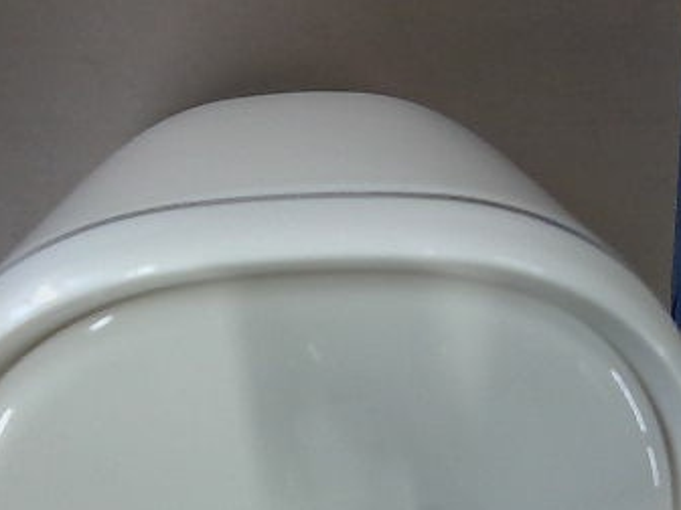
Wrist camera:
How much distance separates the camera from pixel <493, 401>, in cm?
14.4 centimeters.

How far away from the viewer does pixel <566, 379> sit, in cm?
14.3 centimeters.

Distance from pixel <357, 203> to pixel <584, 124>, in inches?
5.7 inches.

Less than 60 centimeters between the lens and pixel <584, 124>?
Yes.

